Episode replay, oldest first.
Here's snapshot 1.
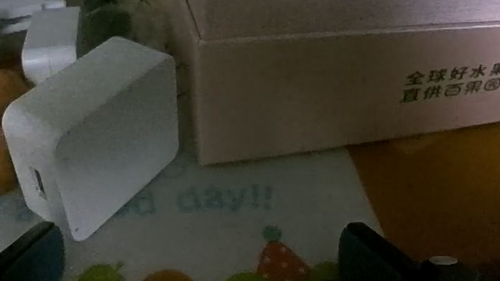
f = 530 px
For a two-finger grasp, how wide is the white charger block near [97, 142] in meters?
Somewhere near 0.063 m.

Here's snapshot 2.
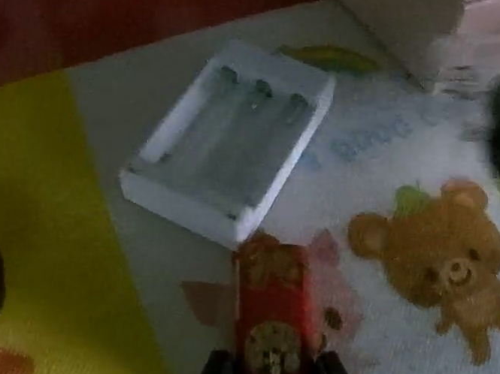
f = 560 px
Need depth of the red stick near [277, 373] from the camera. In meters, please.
Looks like 0.137 m.

